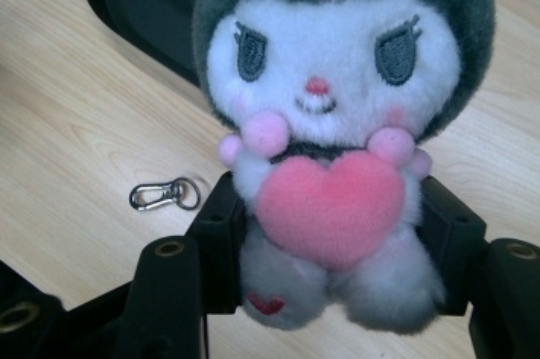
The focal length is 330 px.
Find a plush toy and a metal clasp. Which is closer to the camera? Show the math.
Plush toy: at (323, 155), depth ≈ 7.8 cm
Metal clasp: at (174, 189), depth ≈ 28.1 cm
Depths: 7.8 < 28.1
Answer: plush toy
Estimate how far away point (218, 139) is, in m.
0.28
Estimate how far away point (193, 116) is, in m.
0.29
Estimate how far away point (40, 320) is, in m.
0.05
